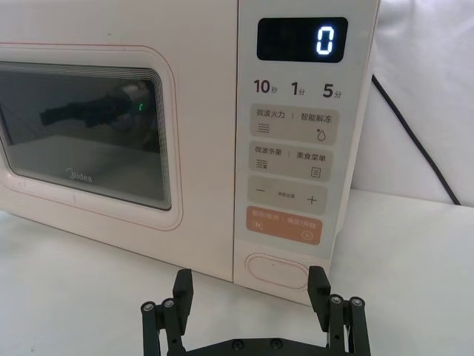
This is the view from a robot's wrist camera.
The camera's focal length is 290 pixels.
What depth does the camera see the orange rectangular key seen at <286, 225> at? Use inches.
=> 8.8 in.
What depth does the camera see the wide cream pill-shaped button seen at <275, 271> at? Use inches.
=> 9.7 in.
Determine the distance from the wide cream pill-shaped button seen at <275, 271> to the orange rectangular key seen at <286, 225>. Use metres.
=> Roughly 0.048 m.
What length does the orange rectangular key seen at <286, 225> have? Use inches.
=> around 2.3 in
